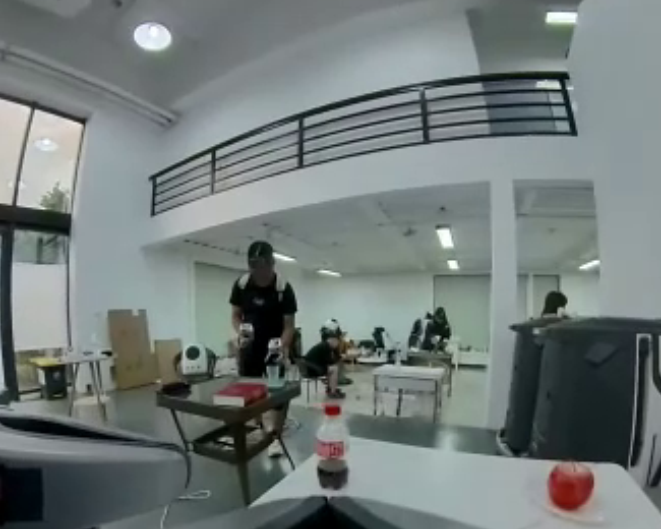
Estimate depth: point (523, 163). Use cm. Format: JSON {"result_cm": 632}
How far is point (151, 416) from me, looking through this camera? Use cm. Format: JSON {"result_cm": 718}
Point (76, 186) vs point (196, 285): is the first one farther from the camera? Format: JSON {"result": false}
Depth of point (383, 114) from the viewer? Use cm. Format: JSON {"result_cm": 844}
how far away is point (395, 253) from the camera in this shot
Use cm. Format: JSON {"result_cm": 1324}
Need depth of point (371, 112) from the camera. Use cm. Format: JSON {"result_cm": 856}
